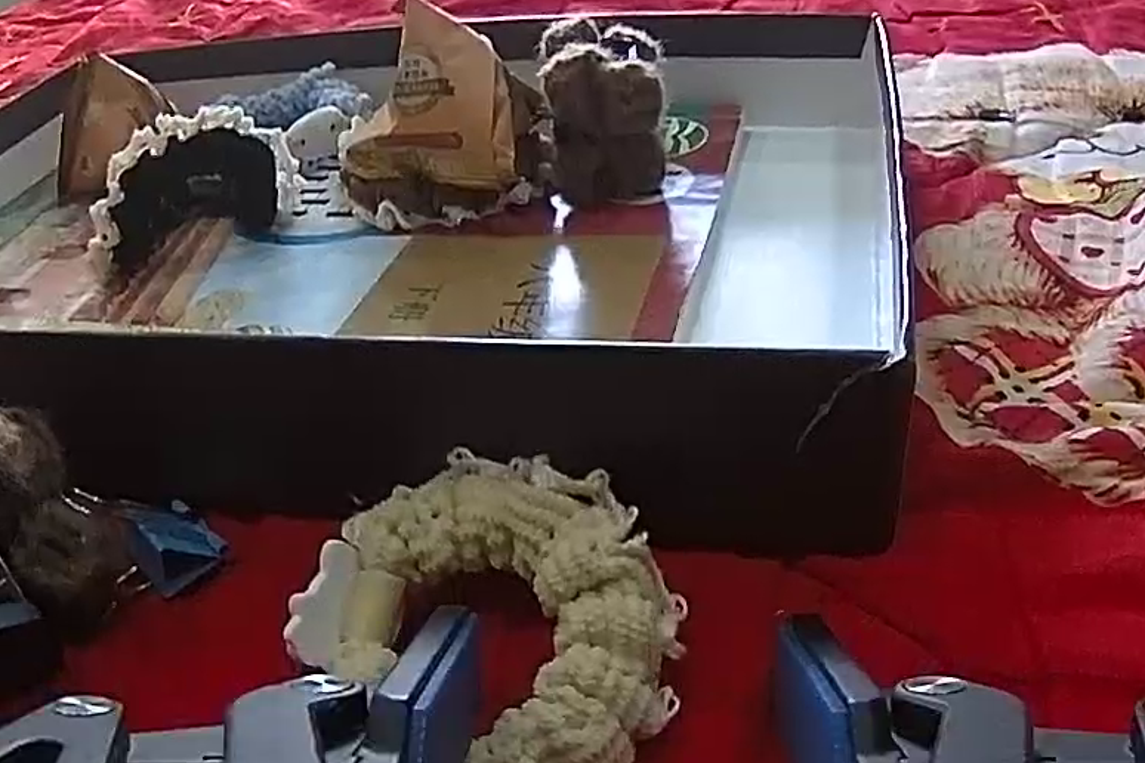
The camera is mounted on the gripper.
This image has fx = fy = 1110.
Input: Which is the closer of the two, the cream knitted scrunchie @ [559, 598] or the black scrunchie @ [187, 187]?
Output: That would be the cream knitted scrunchie.
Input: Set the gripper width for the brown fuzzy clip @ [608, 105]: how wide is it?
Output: 3.1 cm, roughly.
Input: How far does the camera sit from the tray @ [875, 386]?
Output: 17.3 cm, roughly.
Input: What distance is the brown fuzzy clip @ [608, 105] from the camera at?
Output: 29.2 cm or so.
